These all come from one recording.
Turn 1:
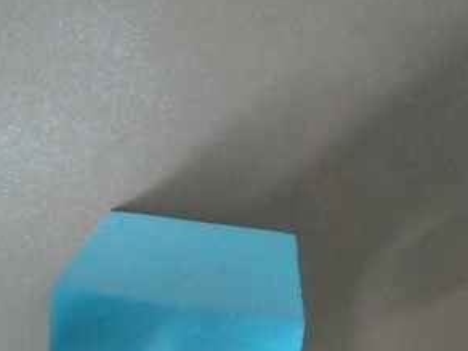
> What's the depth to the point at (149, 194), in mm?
199
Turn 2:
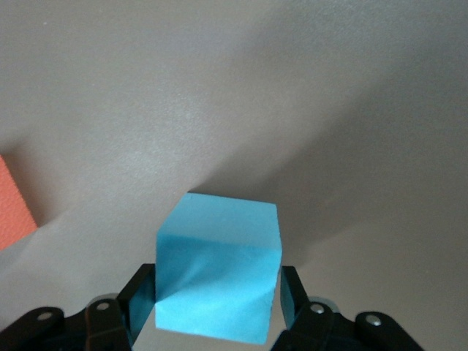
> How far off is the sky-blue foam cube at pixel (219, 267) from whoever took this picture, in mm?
137
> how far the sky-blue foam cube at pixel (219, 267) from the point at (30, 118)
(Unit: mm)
162
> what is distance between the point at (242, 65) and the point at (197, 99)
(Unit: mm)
33
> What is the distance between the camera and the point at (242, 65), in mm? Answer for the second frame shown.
166
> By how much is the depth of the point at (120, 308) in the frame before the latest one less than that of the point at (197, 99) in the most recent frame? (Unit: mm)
29
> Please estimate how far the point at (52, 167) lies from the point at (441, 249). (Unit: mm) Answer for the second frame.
270
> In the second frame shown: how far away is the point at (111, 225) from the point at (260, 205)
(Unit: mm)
109
